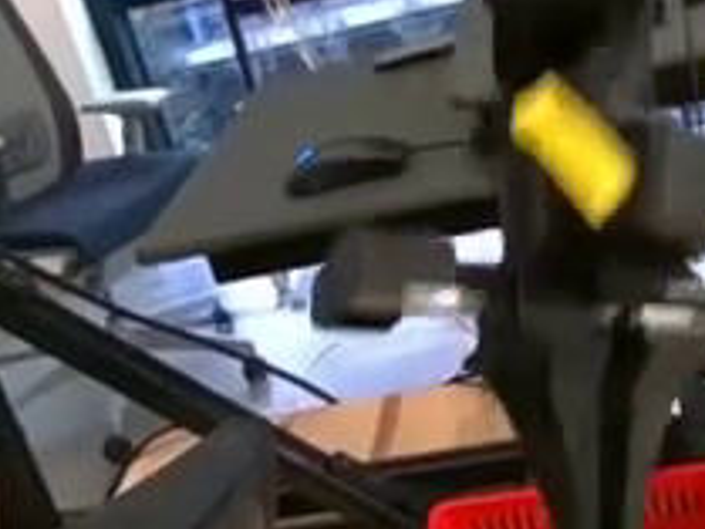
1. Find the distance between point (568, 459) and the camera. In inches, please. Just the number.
13.5
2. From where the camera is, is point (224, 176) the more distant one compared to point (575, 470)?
yes
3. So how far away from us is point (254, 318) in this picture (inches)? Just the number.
118.0
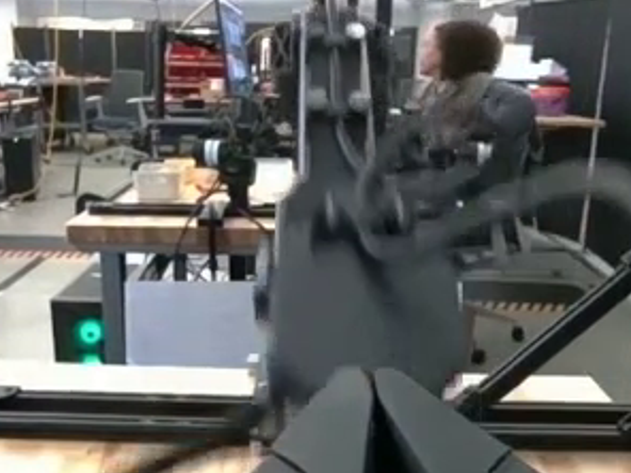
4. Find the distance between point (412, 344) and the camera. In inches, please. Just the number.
8.8
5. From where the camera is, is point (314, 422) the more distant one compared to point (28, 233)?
no
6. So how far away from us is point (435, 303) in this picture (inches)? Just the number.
9.2
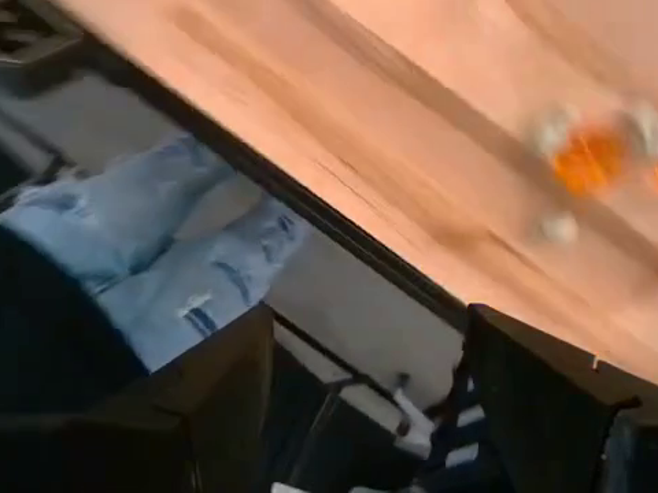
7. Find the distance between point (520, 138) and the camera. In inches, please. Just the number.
7.1
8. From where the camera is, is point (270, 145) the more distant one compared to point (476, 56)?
yes
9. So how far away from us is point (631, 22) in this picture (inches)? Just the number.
5.6
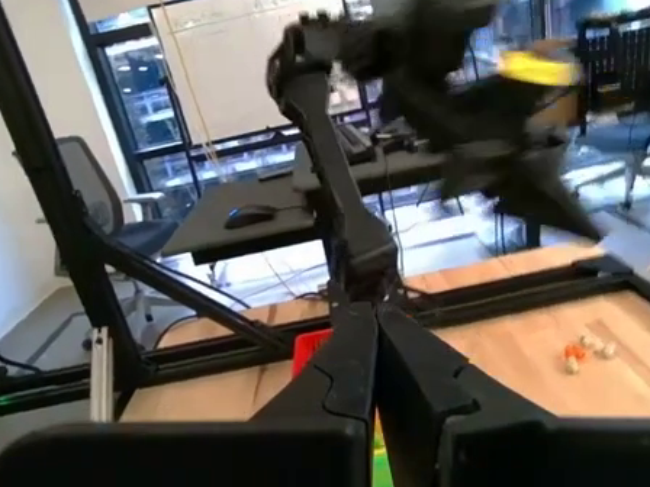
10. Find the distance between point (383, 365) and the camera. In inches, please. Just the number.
3.4
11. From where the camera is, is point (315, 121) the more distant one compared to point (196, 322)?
no
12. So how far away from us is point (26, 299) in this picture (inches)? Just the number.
124.8
